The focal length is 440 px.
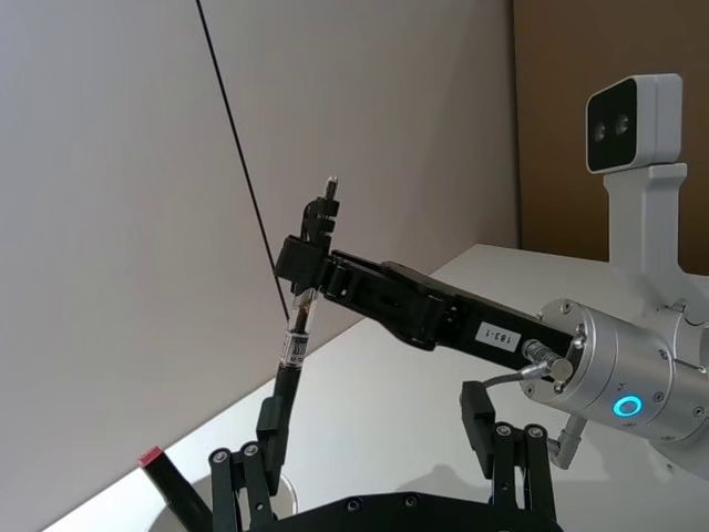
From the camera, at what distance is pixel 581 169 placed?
0.741m

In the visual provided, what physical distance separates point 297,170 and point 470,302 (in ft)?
1.206

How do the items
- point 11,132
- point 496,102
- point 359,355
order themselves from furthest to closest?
point 496,102
point 359,355
point 11,132

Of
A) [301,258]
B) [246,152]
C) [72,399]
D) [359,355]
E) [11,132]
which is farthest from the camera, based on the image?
[359,355]

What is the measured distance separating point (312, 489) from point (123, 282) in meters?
0.260

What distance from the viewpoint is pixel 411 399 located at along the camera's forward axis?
0.469 meters

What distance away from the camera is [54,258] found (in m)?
0.373

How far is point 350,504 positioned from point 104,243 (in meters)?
0.365

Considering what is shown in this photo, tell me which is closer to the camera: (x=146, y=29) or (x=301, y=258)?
(x=301, y=258)

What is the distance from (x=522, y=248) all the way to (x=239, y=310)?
2.047 ft

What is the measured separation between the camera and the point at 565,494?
1.115 ft

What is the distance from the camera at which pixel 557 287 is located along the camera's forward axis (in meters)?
0.627

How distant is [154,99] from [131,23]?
0.064 meters

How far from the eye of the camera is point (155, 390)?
17.79 inches

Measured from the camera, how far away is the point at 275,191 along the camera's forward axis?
0.511m

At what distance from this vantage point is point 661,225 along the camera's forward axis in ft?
0.723

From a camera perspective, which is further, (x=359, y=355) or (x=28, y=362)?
(x=359, y=355)

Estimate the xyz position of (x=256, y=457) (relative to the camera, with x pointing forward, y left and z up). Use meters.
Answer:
(0.160, 0.037, -0.073)

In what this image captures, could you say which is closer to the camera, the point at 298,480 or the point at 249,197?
the point at 298,480

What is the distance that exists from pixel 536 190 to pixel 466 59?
278 millimetres

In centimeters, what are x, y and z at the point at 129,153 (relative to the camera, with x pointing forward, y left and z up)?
(40.0, 21.0, 9.8)

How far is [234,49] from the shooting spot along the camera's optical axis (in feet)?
1.473

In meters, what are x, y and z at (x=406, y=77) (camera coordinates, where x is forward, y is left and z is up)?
(0.615, -0.070, 0.258)
